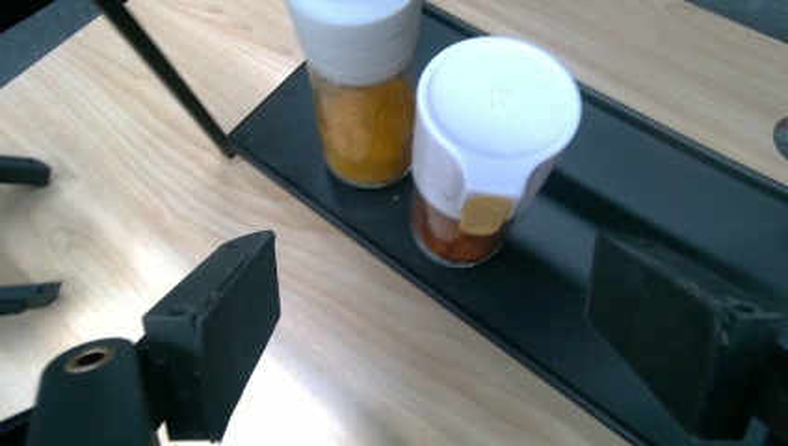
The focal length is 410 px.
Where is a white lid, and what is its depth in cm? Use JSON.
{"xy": [357, 32], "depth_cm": 15.5}
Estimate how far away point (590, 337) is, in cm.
23.9
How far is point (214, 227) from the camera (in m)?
0.287
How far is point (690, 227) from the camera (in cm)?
26.2
